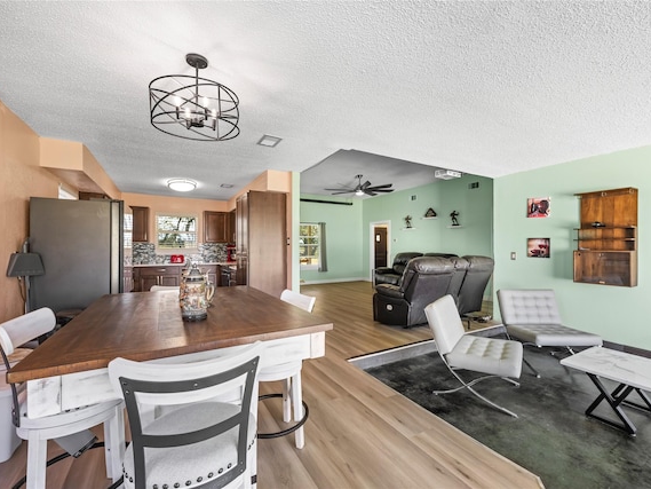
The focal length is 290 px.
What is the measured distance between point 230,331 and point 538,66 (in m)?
2.46

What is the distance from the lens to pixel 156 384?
2.93 feet

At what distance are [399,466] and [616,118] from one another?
3.43 metres

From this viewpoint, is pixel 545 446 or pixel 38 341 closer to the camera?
pixel 545 446

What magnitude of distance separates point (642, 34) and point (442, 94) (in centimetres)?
108

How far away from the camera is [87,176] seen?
3781 mm

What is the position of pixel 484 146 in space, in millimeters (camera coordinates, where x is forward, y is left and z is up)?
(3349, -1904, 1174)

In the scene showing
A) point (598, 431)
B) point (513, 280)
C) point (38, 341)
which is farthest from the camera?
point (513, 280)

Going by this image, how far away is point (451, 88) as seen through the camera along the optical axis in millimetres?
2110

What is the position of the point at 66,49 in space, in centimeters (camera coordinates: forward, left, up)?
(177, 154, 116)

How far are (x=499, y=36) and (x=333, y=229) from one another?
25.7 feet

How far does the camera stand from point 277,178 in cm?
484

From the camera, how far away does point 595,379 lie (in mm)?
2152

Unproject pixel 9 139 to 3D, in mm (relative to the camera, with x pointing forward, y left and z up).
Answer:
(2567, 2703, 905)

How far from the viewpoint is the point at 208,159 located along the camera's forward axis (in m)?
4.13

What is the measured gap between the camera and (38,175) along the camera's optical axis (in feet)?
10.4

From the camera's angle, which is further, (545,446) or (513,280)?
(513,280)

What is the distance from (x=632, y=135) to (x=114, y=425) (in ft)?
16.2

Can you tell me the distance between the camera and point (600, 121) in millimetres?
2616

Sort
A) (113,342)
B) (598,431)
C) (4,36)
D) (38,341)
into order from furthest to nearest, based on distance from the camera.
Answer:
1. (38,341)
2. (598,431)
3. (4,36)
4. (113,342)

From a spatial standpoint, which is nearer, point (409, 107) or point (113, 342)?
point (113, 342)

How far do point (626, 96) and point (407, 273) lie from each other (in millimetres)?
2630

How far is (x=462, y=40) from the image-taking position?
160 centimetres
